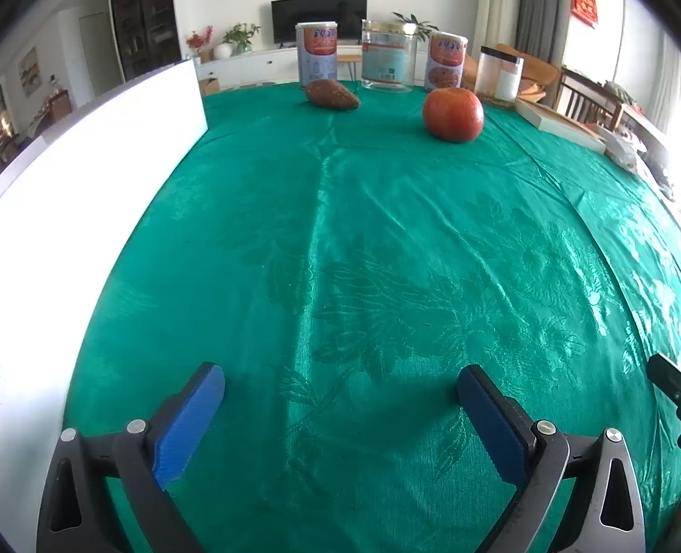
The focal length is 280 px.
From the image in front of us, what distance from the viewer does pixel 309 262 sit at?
0.494ft

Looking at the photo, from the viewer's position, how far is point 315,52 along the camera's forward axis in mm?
332

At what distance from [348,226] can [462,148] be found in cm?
17.6

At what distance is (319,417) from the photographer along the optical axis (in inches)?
3.97

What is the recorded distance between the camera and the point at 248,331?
0.124m

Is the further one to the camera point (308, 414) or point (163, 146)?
point (163, 146)

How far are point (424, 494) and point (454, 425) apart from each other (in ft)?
0.102

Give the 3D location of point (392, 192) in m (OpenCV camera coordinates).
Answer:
(0.037, -0.059, 0.191)

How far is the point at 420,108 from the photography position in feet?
1.078

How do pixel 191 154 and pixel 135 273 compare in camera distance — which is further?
pixel 191 154

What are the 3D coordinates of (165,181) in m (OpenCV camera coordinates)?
(-0.162, -0.090, 0.215)

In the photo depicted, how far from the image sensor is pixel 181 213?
0.183m

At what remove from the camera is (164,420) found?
65 mm

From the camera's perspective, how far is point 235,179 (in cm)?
20.6

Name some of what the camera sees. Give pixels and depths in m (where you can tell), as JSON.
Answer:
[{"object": "flat box", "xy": [560, 124]}, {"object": "white board", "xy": [87, 177]}, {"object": "clear jar", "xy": [387, 58]}, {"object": "brown fruit", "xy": [332, 95], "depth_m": 0.289}, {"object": "green table", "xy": [343, 268], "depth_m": 0.148}, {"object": "black-lidded container", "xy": [498, 74], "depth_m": 0.350}]

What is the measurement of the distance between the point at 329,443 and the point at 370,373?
34mm

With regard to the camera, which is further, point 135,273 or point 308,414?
point 135,273

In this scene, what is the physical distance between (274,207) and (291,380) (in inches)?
4.58
